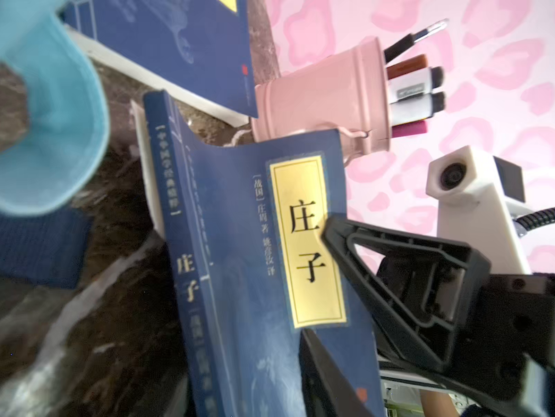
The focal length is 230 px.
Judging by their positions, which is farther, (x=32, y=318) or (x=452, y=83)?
(x=452, y=83)

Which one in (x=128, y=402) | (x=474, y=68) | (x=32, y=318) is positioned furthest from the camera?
(x=474, y=68)

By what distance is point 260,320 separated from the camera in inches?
4.76

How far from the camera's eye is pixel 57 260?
0.216ft

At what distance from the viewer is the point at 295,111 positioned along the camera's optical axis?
214mm

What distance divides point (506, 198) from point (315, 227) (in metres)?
0.12

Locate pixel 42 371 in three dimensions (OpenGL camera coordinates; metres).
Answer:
(-0.073, -0.047, -0.064)

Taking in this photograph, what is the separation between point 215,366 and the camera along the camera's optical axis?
73mm

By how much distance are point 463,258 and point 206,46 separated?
0.614 feet

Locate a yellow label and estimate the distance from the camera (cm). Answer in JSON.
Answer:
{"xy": [309, 238], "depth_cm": 13.8}

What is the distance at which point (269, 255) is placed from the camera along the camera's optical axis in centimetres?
13.3

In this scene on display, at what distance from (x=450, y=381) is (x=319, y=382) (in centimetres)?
8.7

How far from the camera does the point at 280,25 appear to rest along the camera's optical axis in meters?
0.38

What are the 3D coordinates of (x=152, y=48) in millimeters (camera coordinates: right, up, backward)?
(-61, 73, -107)

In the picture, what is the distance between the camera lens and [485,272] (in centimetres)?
13.4

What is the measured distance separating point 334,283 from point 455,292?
58mm

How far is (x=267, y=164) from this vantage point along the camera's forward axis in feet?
0.45

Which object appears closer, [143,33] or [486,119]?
[143,33]
